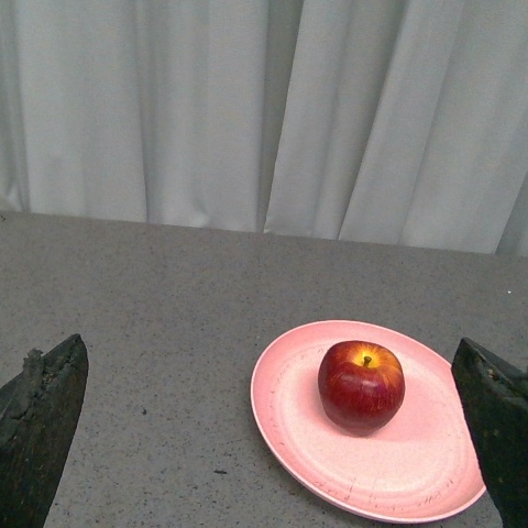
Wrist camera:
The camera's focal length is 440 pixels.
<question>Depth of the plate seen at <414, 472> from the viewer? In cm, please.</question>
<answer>The camera is 38 cm from the plate seen at <414, 472>.</answer>
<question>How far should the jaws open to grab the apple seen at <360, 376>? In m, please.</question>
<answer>Close to 0.07 m.</answer>
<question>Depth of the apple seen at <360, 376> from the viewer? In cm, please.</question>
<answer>The depth is 38 cm.</answer>
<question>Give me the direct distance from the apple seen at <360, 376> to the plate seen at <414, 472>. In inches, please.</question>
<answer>Roughly 4 in in a straight line.</answer>
